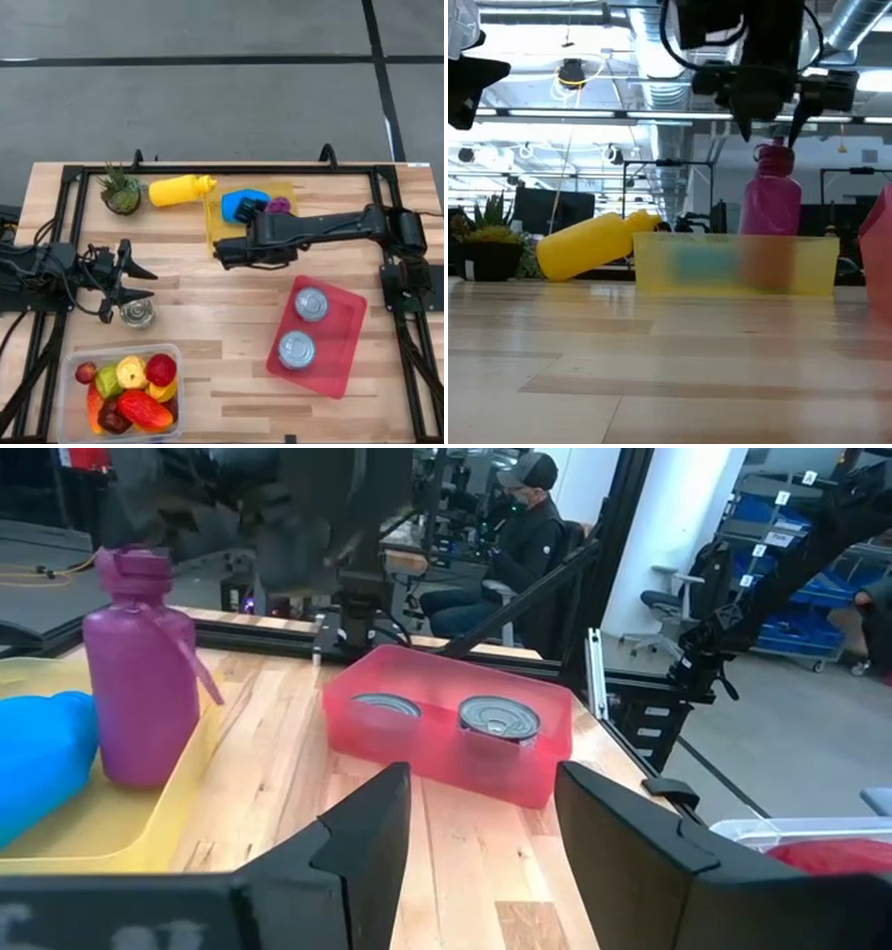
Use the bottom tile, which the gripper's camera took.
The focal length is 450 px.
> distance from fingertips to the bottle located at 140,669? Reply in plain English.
31.2 cm away.
